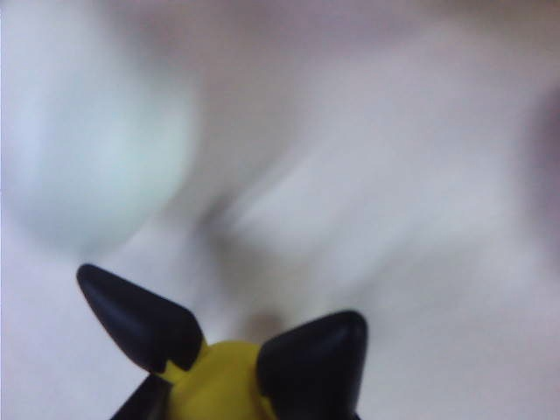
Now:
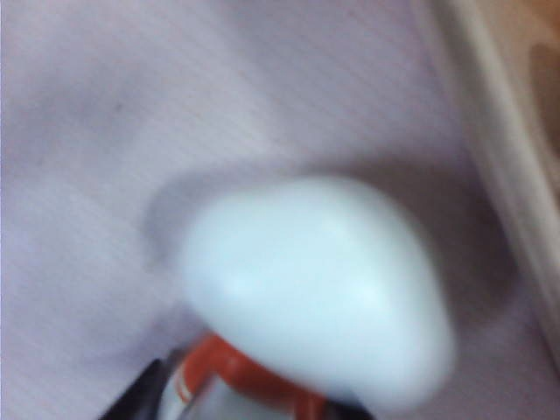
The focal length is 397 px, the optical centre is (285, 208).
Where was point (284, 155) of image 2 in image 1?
out of view
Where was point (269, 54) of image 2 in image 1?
out of view
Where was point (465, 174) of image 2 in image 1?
out of view
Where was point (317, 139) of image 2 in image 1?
out of view
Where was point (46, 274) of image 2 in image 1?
out of view
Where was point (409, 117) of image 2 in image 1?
out of view
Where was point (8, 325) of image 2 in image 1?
out of view
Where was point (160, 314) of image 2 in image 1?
out of view
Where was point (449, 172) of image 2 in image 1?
out of view
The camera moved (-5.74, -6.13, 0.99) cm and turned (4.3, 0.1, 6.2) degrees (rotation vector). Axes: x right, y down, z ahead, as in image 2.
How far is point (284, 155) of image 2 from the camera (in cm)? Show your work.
In image 1: out of view, so can't triangulate
Depth ≈ 9.8 cm
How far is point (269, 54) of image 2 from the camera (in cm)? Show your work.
In image 1: out of view, so can't triangulate
Depth ≈ 9.5 cm
